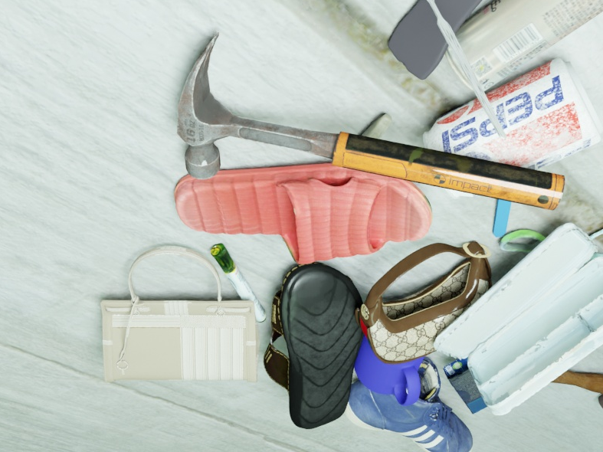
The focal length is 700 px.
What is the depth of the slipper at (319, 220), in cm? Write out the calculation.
Edge pixels: (183, 221), (430, 205)
Physical size parallel to the image plane ≈ 23.3 cm
Apparent size = sqrt((430 - 183)^2 + (221 - 205)^2) = 248 px
Depth = focal length * physical size / apparent size = 700 * 23.3 / 248 = 65.8 cm
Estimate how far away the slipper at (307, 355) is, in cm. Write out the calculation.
Edge pixels: (325, 264), (300, 427)
Physical size parallel to the image plane ≈ 19.8 cm
Apparent size = sqrt((325 - 300)^2 + (427 - 264)^2) = 165 px
Depth = focal length * physical size / apparent size = 700 * 19.8 / 165 = 84.0 cm
